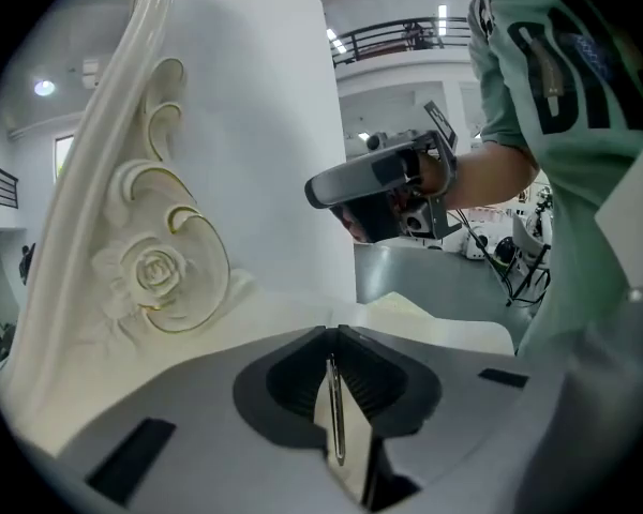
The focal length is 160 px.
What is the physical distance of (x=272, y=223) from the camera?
1.006 feet

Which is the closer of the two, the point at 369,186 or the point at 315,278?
the point at 369,186

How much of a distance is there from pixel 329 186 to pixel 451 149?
14.1 cm

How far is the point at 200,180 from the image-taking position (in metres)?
0.177

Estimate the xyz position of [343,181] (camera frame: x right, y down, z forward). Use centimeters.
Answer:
(1.6, -5.8, 11.5)

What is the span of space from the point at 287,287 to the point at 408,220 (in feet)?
0.930

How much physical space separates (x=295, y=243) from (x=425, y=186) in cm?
28.9

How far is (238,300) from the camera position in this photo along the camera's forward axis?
22.0 cm

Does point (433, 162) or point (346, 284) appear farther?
point (346, 284)

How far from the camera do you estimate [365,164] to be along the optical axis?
0.364 feet

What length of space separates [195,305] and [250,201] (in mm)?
181

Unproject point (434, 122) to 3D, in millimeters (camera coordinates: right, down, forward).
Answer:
(114, -136, 111)

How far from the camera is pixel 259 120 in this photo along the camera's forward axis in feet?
0.762

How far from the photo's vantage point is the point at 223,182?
0.683ft

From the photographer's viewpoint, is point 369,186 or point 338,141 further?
point 338,141

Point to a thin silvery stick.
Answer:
[335,418]

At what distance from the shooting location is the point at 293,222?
0.358 m

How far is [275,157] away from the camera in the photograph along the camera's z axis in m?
0.289
